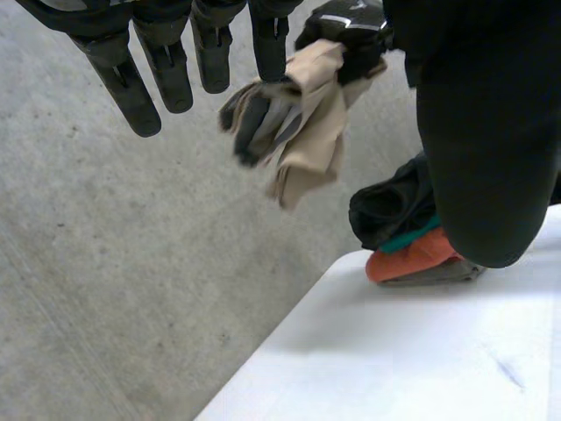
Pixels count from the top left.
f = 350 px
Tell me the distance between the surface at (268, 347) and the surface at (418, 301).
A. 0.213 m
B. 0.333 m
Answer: B
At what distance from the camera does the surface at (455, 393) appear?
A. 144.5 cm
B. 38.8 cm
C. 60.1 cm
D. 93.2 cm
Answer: B
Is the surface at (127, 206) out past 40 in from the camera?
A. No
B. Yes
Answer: A
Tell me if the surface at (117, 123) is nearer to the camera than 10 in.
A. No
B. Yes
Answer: A
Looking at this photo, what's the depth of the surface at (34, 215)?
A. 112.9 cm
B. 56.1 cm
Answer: B
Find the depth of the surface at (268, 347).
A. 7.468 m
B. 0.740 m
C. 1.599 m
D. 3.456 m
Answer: B
